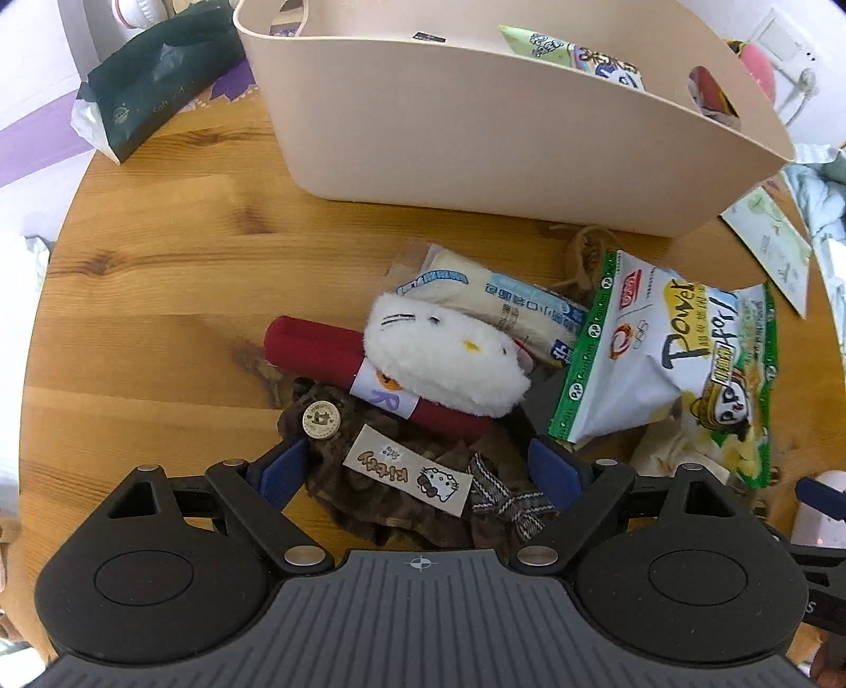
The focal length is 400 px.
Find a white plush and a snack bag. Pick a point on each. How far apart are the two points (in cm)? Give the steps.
White plush: pixel (442, 354), depth ≈ 14.5 cm
Snack bag: pixel (665, 345), depth ≈ 13.1 cm
Difference across the image ≈ 8.5 cm
Depth difference = 14.5 - 13.1 = 1.4 cm
Total distance = √(difference across the image² + depth difference²) = √(8.5² + 1.4²) = 8.6 cm
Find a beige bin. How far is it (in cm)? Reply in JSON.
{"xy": [377, 115], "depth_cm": 13.6}
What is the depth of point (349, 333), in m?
0.17
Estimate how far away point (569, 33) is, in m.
0.23
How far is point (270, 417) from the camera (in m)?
0.18
